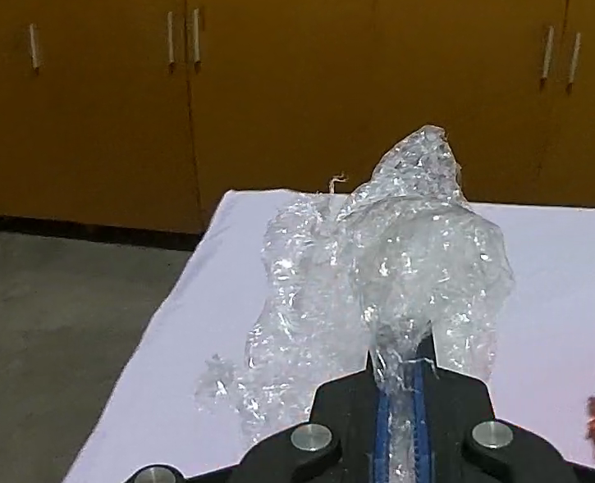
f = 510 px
In camera coordinates, the white table near (551, 252) has a depth of 36.1 centimeters.
Measured from the camera, the point at (5, 462) is 80.0 centimeters away.
Comparing how far the point at (475, 400) and the point at (227, 179) are from the camera, the nearer is the point at (475, 400).
Between the point at (292, 154) and the point at (271, 444), the one closer to the camera is the point at (271, 444).
